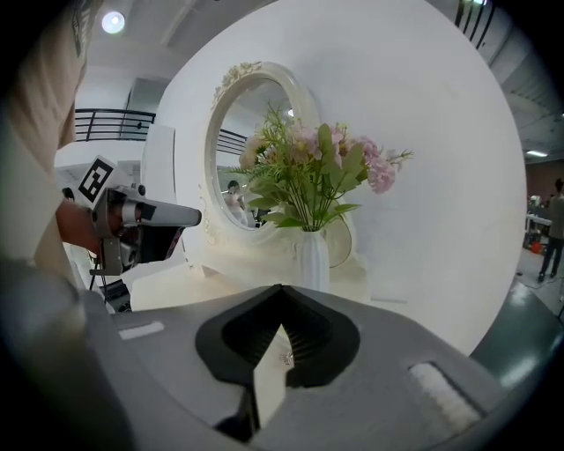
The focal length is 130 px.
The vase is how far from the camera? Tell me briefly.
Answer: 22.7 centimeters from the camera.
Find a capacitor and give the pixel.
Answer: I can't see the capacitor here.
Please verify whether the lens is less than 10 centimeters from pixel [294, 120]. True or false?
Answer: False.
